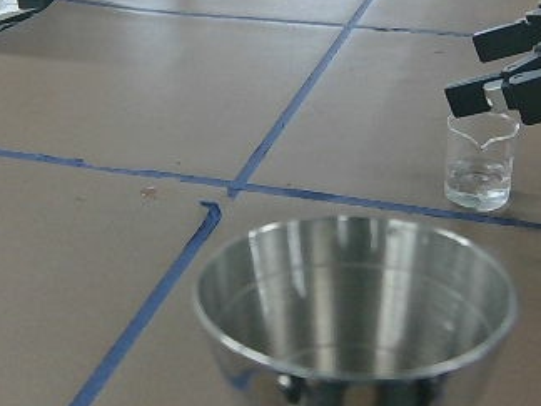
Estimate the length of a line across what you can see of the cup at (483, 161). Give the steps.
Physical span ≈ 4.4 cm
Opposite edges: (447, 159), (512, 163)
Span in the image = √((512 - 447)² + (163 - 159)²) = 65 px
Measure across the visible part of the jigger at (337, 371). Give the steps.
Physical span ≈ 6.2 cm
Opposite edges: (221, 371), (490, 371)
Span in the image = 490 - 221 = 269 px
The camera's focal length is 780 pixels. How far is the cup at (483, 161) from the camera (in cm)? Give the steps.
Distance = focal length · physical span / span in the image = 780 · 4.4 / 65 = 52.8 cm
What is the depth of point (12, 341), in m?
0.433
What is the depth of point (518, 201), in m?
0.560
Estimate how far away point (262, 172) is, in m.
0.606
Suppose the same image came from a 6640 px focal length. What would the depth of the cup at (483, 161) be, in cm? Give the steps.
Distance = focal length · physical span / span in the image = 6640 · 4.4 / 65 = 449.5 cm
